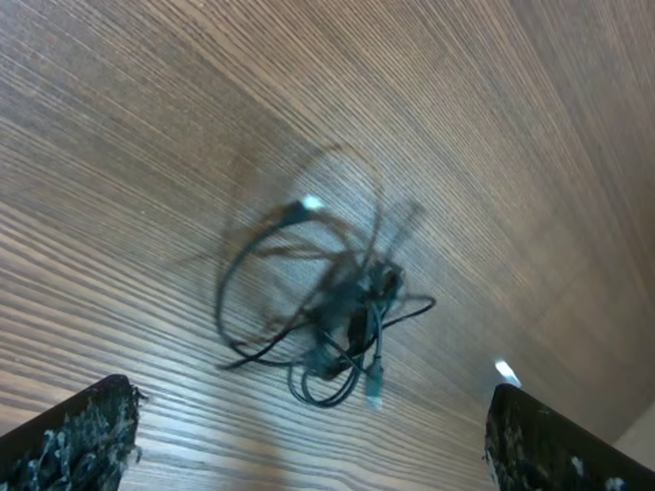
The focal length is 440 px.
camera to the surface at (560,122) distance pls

359 millimetres

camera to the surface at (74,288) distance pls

252 millimetres

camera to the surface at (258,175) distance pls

269 millimetres

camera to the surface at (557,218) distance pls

415 millimetres

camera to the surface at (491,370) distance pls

486 millimetres

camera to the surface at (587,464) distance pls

65 millimetres

